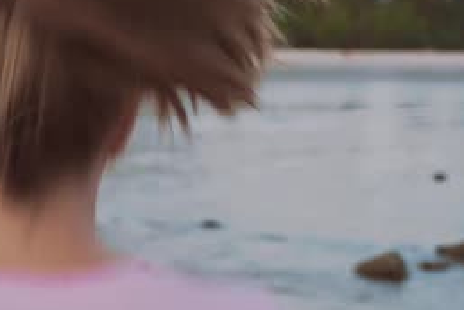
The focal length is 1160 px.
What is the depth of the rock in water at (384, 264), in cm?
612.1
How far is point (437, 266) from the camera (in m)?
6.447
